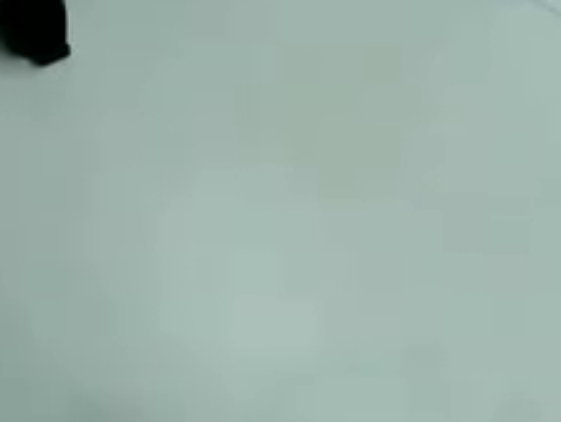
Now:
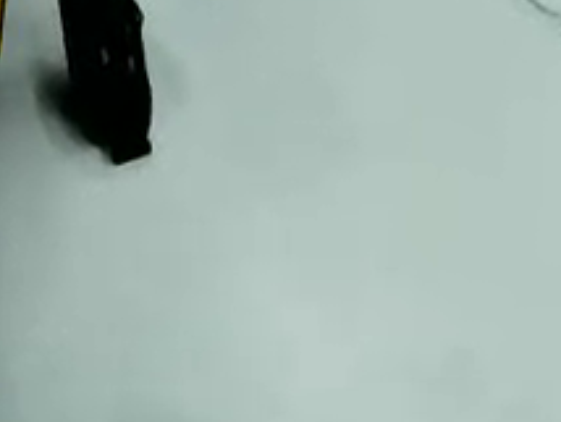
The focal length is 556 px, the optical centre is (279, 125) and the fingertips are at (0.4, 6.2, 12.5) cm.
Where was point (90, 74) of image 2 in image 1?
out of view
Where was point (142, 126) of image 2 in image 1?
[60, 34]
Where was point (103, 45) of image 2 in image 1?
out of view
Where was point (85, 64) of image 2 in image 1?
out of view
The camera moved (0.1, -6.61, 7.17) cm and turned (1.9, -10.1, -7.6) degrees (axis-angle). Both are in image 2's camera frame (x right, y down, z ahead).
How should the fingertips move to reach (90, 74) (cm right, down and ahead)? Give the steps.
Match in image 1: out of view, so can't triangulate
Depth ≈ 29.6 cm
Right of the camera ≈ -10.5 cm
Down from the camera ≈ -2.8 cm
From the fingertips = (right, down, depth) - fingertips = (-10.5, -2.8, 29.6) - (0.4, 6.2, 12.5) = (-10.9, -9.0, 17.1) cm
Between the fingers? no
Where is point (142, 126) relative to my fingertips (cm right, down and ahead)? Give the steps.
Match in image 1: (60, 34)
Lens distortion: too large to triangulate
Depth ≈ 31.1 cm
Right of the camera = (x - centre x) × depth / focal length = (142 - 279) × 31.1 / 556 = -7.7 cm
Down from the camera = (y - centre y) × depth / focal length = (126 - 125) × 31.1 / 556 = 0.1 cm
From the fingertips = (right, down, depth) - fingertips = (-7.7, 0.1, 31.1) - (0.4, 6.2, 12.5) = (-8.1, -6.1, 18.6) cm
Between the fingers? no
